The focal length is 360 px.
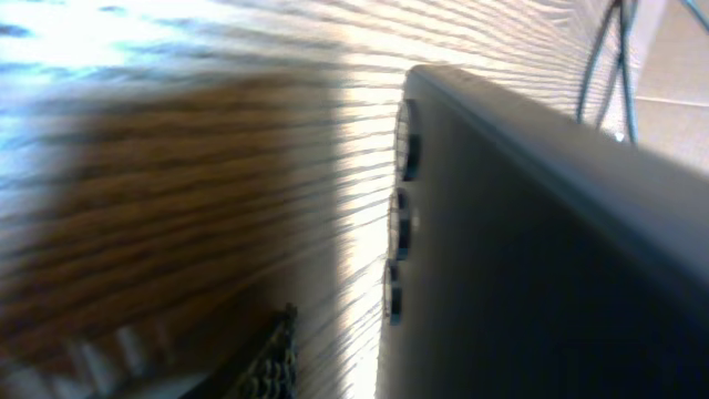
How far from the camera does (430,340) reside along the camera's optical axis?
0.245ft

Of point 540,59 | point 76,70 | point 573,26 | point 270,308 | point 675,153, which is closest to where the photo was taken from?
point 76,70

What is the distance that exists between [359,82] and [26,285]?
0.245 feet

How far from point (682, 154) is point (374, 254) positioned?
81.6 centimetres

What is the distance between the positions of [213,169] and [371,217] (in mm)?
57

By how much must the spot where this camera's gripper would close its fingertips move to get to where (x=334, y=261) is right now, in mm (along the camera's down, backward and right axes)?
(-16, -9, -5)

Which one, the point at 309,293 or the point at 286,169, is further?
the point at 309,293

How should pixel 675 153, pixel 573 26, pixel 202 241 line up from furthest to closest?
1. pixel 675 153
2. pixel 573 26
3. pixel 202 241

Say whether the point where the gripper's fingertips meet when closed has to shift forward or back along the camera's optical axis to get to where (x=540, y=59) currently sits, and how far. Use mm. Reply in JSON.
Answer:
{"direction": "forward", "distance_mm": 98}

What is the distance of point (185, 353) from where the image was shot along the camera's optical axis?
0.243 ft

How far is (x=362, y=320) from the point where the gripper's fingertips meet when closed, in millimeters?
35

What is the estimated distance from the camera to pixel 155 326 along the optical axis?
0.067m

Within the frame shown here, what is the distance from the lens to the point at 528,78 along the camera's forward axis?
0.616 feet

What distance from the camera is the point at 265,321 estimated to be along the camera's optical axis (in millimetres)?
90

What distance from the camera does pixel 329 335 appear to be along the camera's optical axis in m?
0.115

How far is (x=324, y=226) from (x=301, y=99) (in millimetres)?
34

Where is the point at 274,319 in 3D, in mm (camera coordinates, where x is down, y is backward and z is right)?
(27, -83, -19)

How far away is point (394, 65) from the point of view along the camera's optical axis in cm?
9.9

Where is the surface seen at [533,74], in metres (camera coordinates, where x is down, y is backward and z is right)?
(-0.068, -0.192, 0.096)

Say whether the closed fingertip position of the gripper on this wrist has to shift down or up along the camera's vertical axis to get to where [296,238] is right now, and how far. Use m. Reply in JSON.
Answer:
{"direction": "up", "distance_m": 0.024}

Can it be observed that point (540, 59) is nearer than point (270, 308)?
No

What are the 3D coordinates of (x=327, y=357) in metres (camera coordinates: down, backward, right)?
(0.051, -0.117, -0.009)

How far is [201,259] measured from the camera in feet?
0.232

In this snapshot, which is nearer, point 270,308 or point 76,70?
point 76,70

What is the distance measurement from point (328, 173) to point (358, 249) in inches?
1.25

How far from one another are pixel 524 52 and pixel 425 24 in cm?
9.3

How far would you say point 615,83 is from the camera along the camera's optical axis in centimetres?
42.2
